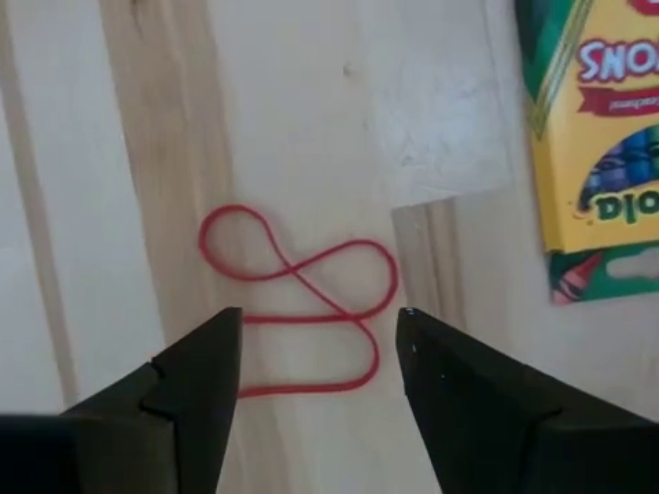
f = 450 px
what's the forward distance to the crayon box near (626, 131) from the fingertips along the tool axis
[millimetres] Approximately 47 millimetres.
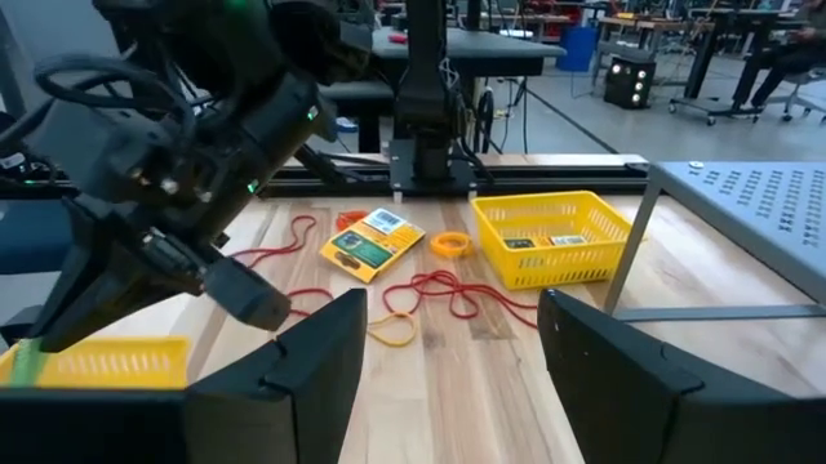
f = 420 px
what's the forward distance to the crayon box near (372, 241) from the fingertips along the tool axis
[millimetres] Approximately 343 millimetres.
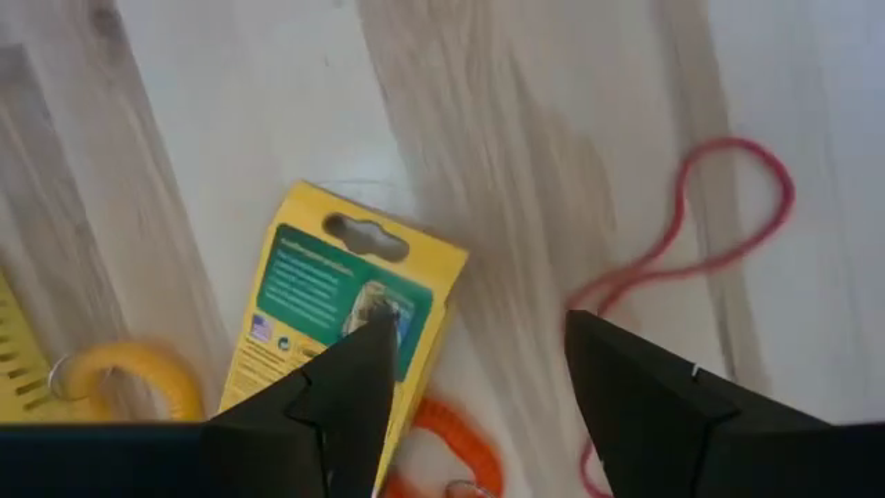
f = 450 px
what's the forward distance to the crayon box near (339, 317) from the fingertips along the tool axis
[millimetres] Approximately 39 millimetres.
